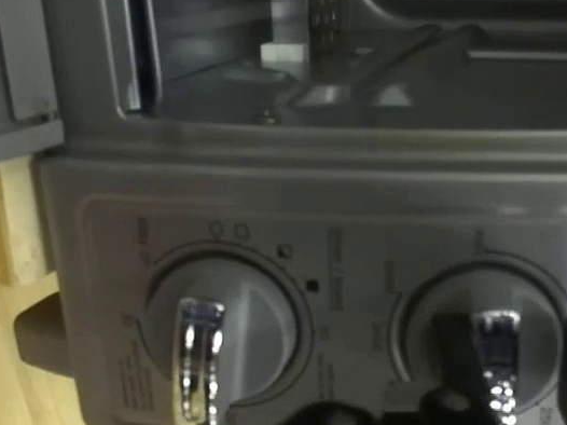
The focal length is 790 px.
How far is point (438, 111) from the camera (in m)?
0.183
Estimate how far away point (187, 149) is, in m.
0.175
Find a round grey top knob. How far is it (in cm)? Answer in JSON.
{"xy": [219, 309], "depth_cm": 16.5}
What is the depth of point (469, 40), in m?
0.306
